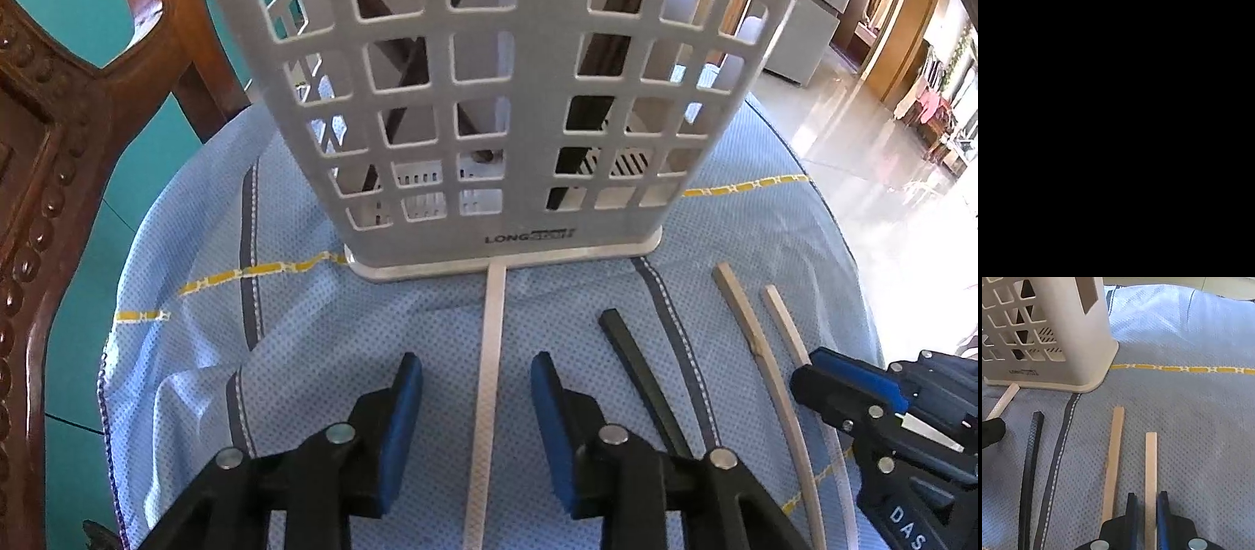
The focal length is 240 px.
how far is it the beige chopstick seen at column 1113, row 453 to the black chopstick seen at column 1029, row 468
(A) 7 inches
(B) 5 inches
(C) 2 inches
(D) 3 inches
(C) 2 inches
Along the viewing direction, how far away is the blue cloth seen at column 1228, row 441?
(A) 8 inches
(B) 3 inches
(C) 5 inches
(C) 5 inches
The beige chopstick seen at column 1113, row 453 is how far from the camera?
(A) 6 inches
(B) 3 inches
(A) 6 inches
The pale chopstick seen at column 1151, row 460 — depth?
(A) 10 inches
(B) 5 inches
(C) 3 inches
(B) 5 inches
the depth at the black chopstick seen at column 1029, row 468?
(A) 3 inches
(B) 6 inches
(B) 6 inches
